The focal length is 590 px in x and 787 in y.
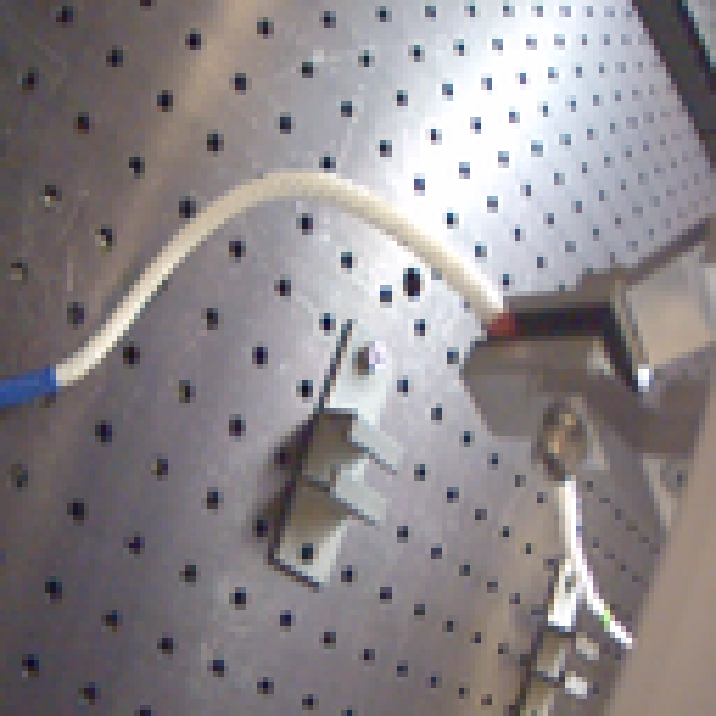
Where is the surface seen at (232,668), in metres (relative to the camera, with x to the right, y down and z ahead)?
(-0.056, 0.098, 0.234)

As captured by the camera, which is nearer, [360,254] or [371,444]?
[371,444]

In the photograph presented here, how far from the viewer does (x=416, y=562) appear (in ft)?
0.961

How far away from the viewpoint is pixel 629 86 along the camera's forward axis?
0.424m

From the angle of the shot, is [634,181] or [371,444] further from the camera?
[634,181]

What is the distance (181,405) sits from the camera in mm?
223

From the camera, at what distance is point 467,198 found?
1.028 ft

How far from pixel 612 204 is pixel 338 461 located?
0.905ft

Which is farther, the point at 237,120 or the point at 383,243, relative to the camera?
the point at 383,243

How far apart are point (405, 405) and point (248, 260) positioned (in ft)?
0.315

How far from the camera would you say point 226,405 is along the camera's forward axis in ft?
0.768

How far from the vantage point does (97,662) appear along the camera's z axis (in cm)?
20.1

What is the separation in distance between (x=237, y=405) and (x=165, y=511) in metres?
0.044

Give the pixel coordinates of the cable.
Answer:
(282, 187)

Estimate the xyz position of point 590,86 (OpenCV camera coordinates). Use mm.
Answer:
(165, -151, 389)

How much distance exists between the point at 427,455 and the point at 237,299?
0.384 ft

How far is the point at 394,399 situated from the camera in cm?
28.3

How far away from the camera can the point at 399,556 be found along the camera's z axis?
0.286m

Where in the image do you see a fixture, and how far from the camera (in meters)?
(338, 483), 0.232 meters
